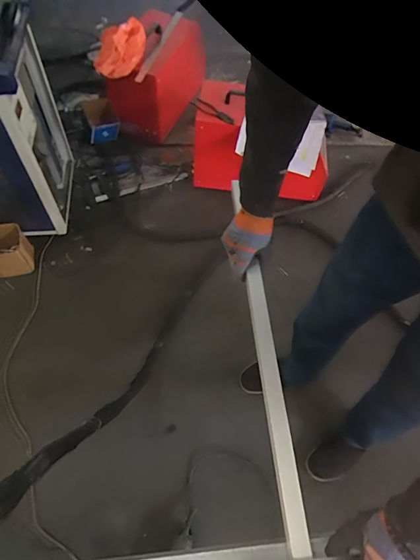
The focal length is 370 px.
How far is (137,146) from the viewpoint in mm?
1700

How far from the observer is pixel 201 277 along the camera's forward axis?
4.629 feet

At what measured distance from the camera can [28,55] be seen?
1.200m

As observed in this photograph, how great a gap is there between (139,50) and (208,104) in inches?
14.91

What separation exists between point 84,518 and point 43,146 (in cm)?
115.4

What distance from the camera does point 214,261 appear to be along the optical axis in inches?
56.48

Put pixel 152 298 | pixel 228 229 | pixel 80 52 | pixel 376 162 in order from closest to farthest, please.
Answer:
1. pixel 228 229
2. pixel 152 298
3. pixel 376 162
4. pixel 80 52

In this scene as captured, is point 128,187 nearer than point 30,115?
No

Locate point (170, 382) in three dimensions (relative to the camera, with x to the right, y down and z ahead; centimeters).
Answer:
(-13.1, 33.6, 121.6)

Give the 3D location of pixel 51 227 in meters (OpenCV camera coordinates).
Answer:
(-0.593, -0.196, 1.389)

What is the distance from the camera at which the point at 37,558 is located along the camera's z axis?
899 mm

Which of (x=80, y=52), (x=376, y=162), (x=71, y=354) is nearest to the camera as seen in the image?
(x=71, y=354)

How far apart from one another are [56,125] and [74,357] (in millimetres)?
919

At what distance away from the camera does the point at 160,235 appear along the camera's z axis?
1.642 meters

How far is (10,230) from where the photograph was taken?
134.7cm

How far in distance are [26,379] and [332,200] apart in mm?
1408

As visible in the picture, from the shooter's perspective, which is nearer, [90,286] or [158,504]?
[158,504]

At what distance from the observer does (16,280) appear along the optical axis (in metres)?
1.335

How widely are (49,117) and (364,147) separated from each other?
141.5 centimetres

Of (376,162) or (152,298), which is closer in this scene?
(152,298)

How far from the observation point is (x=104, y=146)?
1676 millimetres

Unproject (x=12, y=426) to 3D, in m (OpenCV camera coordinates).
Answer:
(-0.616, 0.458, 1.157)

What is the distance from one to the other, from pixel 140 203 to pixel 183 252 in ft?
0.927
